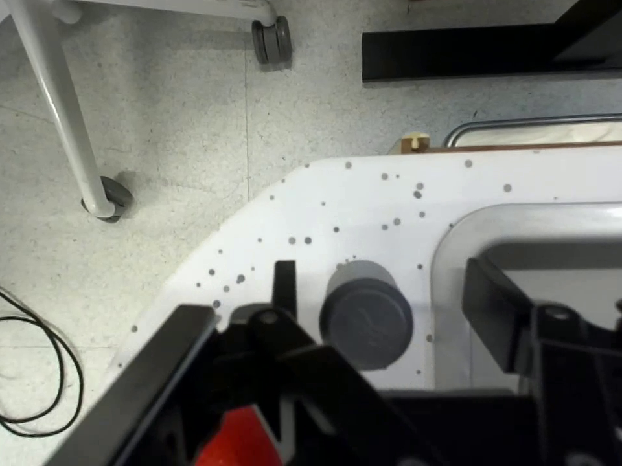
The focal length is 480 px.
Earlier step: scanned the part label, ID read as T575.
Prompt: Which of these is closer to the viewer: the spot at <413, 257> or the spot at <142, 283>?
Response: The spot at <413, 257>.

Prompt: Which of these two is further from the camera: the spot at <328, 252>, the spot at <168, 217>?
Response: The spot at <168, 217>.

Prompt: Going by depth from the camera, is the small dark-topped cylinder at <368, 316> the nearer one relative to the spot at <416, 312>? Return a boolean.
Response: True

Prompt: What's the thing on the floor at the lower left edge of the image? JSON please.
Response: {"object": "black cable, loosely coiled"}

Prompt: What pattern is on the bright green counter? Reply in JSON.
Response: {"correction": "the counter is white, not bright green", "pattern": "scattered grey spots"}

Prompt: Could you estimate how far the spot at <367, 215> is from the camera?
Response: 8 inches.

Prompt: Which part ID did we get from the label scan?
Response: The label scan gave part ID T575.

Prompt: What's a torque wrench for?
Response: It tightens a fastener to a set torque so it's neither too loose nor overtightened.

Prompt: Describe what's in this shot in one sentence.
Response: A wrist-camera view looks down past dark gripper parts at a dark-topped cylinder on a white, grey-spotted counter beside a metal basin, with a pale floor and caster legs beyond.

